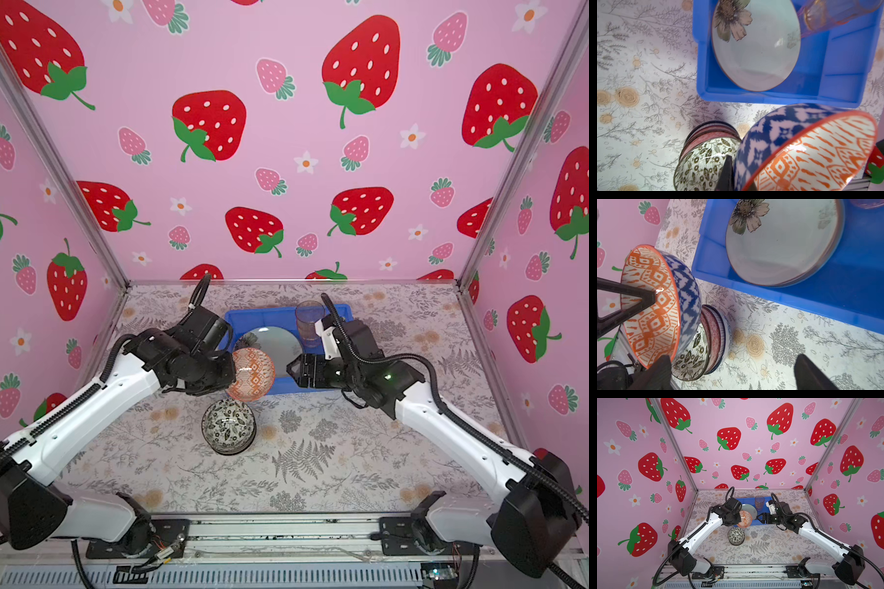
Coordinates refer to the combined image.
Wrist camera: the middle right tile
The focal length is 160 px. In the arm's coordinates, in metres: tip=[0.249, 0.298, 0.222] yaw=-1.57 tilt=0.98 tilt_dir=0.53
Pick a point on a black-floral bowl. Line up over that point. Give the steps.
Black-floral bowl: pixel (690, 357)
Spot straight below the gripper: (811, 344)
Offset right in the image ≈ -0.200 m
Offset up in the image ≈ -0.025 m
Image right, in the arm's axes = (cos(yaw), sin(yaw)) = (cos(-1.57), sin(-1.57)) = (0.001, -1.000)
Image up, in the arm's axes = (-sin(yaw), cos(yaw)) = (1.000, 0.001)
Move = offset right · image right + offset up · image up = -0.200 · (0.001, -1.000) + (-0.025) · (1.000, 0.001) = (-0.025, 0.200) m
Target = tip + move = (0.249, 0.298) + (-0.025, 0.200) = (0.224, 0.498) m
Distance to move = √((-0.025)² + 0.200²) = 0.202 m
Lined up before moving (within 0.02 m)? 0.202 ≥ 0.02, so no
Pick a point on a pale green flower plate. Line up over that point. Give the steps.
Pale green flower plate: pixel (780, 230)
Spot straight below the gripper: (811, 344)
Offset right in the image ≈ -0.018 m
Offset up in the image ≈ 0.175 m
Image right, in the arm's axes = (cos(yaw), sin(yaw)) = (cos(-1.57), sin(-1.57)) = (0.001, -1.000)
Image up, in the arm's axes = (-sin(yaw), cos(yaw)) = (1.000, 0.001)
Move = offset right · image right + offset up · image up = -0.018 · (0.001, -1.000) + 0.175 · (1.000, 0.001) = (0.175, 0.018) m
Target = tip + move = (0.249, 0.298) + (0.175, 0.018) = (0.424, 0.316) m
Distance to move = √(0.175² + 0.018²) = 0.176 m
Lined up before moving (within 0.02 m)? 0.176 ≥ 0.02, so no
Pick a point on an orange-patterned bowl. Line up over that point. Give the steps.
Orange-patterned bowl: pixel (663, 316)
Spot straight below the gripper: (811, 344)
Offset right in the image ≈ -0.143 m
Offset up in the image ≈ 0.035 m
Image right, in the arm's axes = (cos(yaw), sin(yaw)) = (cos(-1.57), sin(-1.57)) = (0.001, -1.000)
Image up, in the arm's axes = (-sin(yaw), cos(yaw)) = (1.000, 0.001)
Move = offset right · image right + offset up · image up = -0.143 · (0.001, -1.000) + 0.035 · (1.000, 0.001) = (0.035, 0.143) m
Target = tip + move = (0.249, 0.298) + (0.035, 0.143) = (0.284, 0.441) m
Distance to move = √(0.035² + 0.143²) = 0.147 m
Lined up before moving (within 0.02 m)? 0.147 ≥ 0.02, so no
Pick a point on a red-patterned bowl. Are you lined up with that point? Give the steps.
Red-patterned bowl: pixel (712, 329)
Spot straight below the gripper: (811, 344)
Offset right in the image ≈ -0.127 m
Offset up in the image ≈ 0.021 m
Image right, in the arm's axes = (cos(yaw), sin(yaw)) = (cos(-1.57), sin(-1.57)) = (0.001, -1.000)
Image up, in the arm's axes = (-sin(yaw), cos(yaw)) = (1.000, 0.001)
Move = offset right · image right + offset up · image up = -0.127 · (0.001, -1.000) + 0.021 · (1.000, 0.001) = (0.021, 0.127) m
Target = tip + move = (0.249, 0.298) + (0.021, 0.127) = (0.270, 0.425) m
Distance to move = √(0.021² + 0.127²) = 0.129 m
Lined up (within 0.02 m)? 0.129 ≥ 0.02, so no
